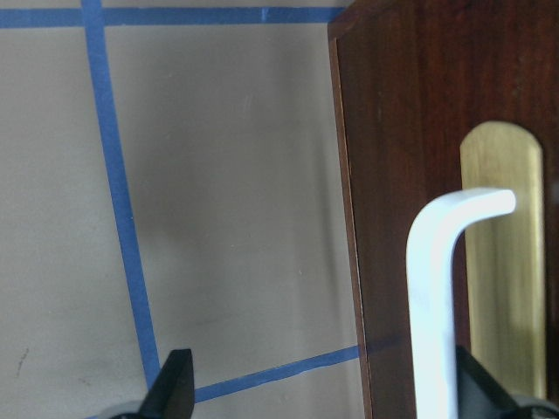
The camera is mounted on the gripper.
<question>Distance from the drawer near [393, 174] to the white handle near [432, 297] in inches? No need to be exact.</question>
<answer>4 inches</answer>
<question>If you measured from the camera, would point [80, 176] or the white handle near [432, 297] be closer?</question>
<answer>the white handle near [432, 297]</answer>
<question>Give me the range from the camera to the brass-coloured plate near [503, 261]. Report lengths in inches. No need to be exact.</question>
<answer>6 inches</answer>
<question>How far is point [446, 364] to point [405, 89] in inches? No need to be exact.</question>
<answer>5 inches</answer>
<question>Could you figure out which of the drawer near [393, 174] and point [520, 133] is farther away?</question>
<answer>the drawer near [393, 174]</answer>
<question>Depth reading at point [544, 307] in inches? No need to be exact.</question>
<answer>5 inches</answer>
